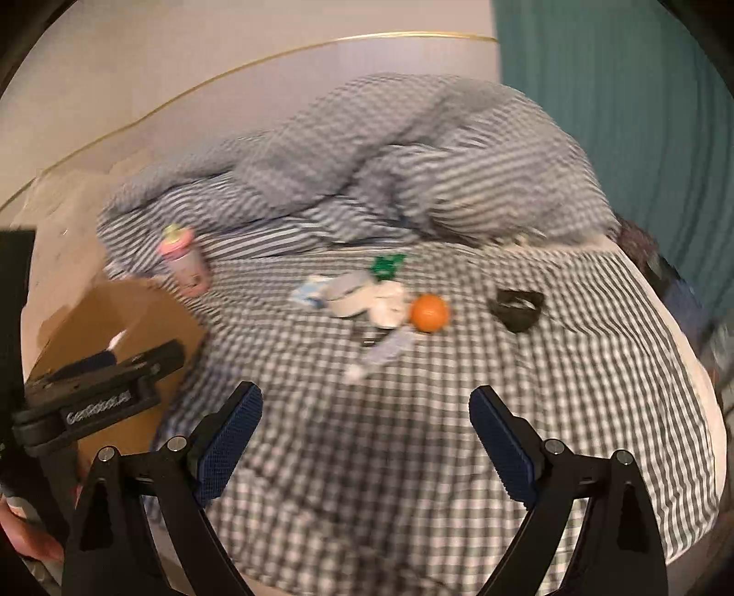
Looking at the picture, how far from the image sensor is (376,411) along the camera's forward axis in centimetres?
30.6

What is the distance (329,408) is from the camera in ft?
1.038

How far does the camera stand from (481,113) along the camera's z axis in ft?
1.458

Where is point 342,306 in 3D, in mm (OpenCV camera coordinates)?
(-35, -2, 397)

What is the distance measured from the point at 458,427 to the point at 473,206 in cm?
34.2

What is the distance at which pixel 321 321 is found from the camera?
1.400ft

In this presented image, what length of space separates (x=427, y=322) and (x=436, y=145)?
33.3 cm

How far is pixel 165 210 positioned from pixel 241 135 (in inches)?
11.17

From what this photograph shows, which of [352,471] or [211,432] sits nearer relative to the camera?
[211,432]

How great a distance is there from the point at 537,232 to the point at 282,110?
4.166 feet

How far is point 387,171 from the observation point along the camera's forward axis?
1.494ft

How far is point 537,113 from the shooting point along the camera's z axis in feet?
1.351

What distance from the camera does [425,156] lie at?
1.369 ft

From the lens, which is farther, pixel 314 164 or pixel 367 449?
pixel 314 164

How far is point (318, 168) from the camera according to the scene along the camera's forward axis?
464 mm

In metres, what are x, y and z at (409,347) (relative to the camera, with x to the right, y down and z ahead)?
(0.055, 0.053, 0.368)

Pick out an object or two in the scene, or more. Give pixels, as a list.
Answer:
- box (119, 321)

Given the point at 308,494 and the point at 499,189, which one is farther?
the point at 499,189
